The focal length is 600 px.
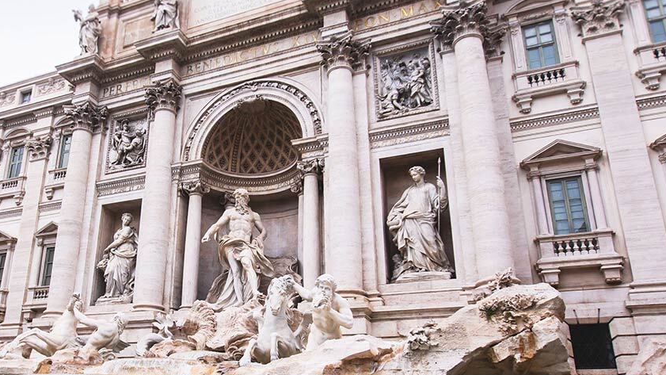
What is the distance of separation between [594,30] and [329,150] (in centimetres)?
729

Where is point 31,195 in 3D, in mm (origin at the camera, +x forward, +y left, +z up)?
(21003, 11256, -294)

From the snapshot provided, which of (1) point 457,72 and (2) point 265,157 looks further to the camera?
(2) point 265,157

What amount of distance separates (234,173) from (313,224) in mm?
4326

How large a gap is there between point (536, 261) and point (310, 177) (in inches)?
239

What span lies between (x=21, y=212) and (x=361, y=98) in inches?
530

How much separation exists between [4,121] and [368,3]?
15.6 meters

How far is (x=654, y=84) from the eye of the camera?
1562cm

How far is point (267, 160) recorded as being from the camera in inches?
794

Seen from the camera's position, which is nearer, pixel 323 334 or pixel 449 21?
pixel 323 334

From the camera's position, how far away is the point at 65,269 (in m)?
18.3

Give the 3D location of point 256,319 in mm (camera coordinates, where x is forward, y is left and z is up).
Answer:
(14533, 1913, -3215)

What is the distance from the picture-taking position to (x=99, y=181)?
1987cm

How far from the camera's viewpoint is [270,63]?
62.2 ft

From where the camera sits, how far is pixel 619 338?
13940 millimetres

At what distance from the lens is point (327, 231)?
15988 millimetres

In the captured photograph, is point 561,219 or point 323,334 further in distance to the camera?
point 561,219

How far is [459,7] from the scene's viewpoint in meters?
16.8

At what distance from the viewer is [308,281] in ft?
51.8

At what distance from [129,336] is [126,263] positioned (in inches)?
118

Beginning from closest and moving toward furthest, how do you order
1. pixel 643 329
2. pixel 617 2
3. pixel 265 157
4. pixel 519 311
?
pixel 519 311
pixel 643 329
pixel 617 2
pixel 265 157

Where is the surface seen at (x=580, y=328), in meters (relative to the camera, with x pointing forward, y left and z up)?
(14.42, -5.36, -3.13)

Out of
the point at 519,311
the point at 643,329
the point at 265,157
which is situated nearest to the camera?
the point at 519,311
